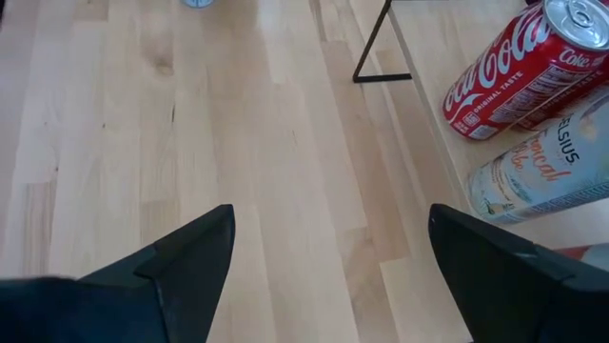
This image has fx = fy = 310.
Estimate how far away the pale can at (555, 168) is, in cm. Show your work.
Physical size ~ 5.5 cm
Opposite edges: (533, 134), (579, 205)
Size in the image = sqrt((579 - 533)**2 + (205 - 134)**2) = 85 px
Distance = focal length * physical size / size in the image = 310 * 5.5 / 85 = 20.1 cm
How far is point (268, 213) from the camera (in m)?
0.397
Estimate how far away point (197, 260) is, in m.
0.076
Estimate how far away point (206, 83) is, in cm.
45.7
